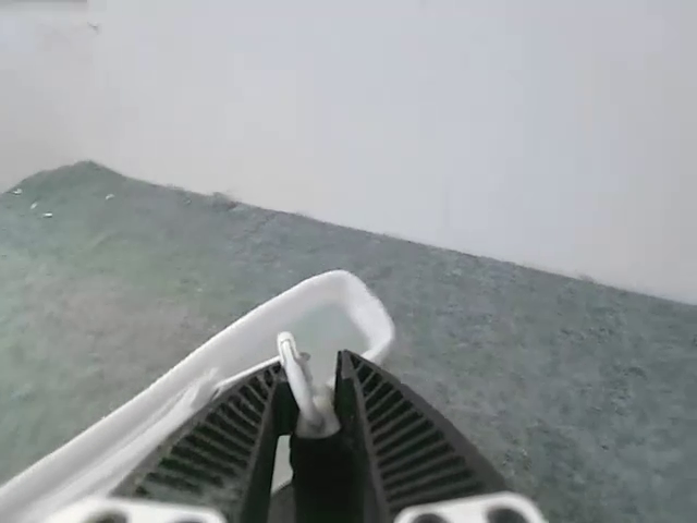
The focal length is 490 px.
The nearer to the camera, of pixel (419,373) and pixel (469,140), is pixel (419,373).
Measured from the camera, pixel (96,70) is 56.2 centimetres away.
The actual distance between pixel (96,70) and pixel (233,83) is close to 18.7 centimetres.
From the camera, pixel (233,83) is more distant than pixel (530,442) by 18.3 centimetres.
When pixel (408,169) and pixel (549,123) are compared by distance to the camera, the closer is pixel (549,123).
